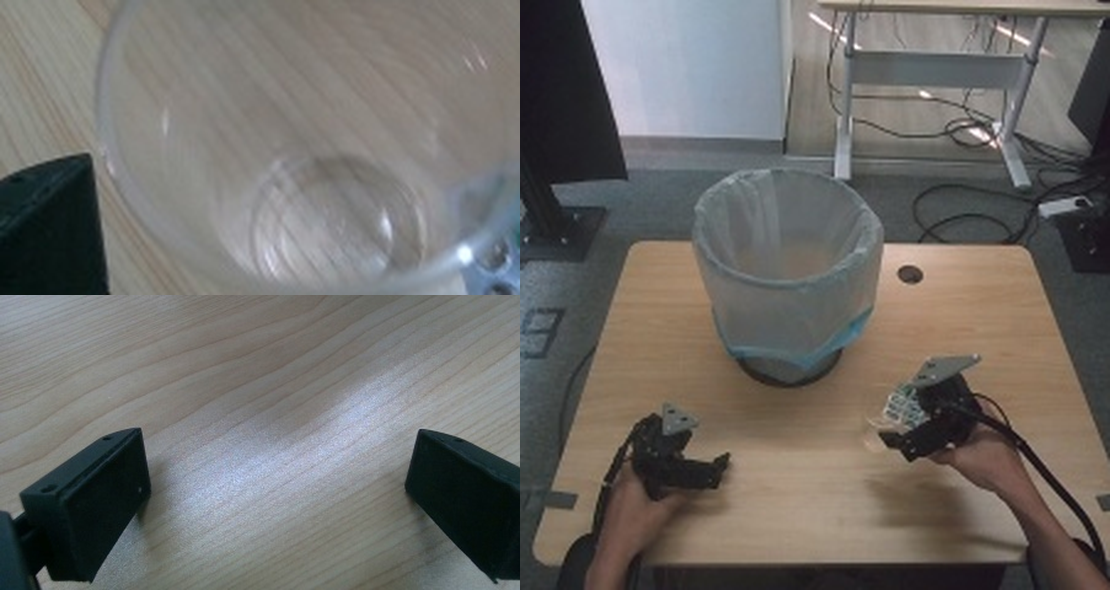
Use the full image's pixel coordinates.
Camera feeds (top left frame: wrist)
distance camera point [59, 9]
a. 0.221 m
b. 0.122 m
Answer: a.
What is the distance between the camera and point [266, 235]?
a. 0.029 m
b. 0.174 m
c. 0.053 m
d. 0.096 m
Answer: b.
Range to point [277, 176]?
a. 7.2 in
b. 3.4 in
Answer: a.
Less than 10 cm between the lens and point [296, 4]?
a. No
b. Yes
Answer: a.
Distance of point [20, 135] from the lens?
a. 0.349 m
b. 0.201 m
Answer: b.
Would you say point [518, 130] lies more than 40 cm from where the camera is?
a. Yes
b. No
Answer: b.
